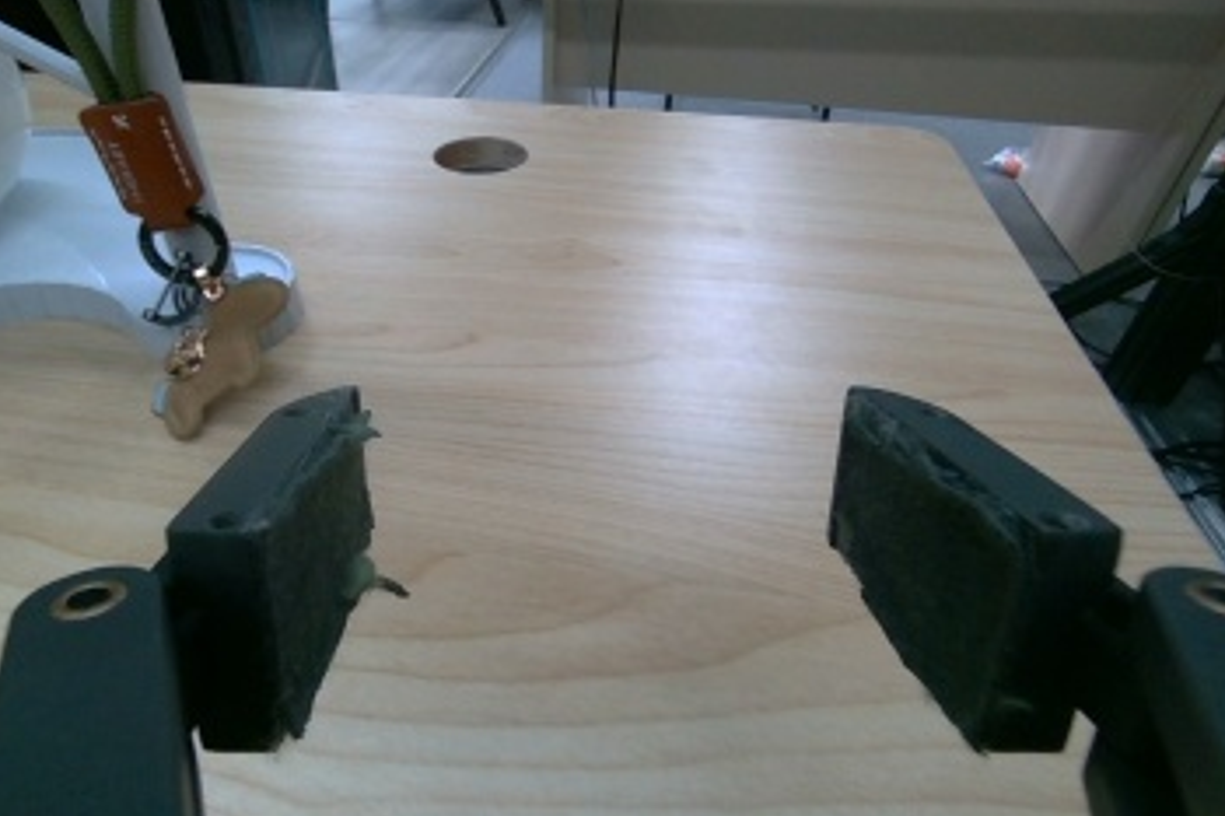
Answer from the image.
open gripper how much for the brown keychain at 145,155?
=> 24 millimetres
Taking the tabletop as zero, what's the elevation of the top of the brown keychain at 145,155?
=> 84 millimetres
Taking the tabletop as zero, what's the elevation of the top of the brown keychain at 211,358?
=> 29 millimetres
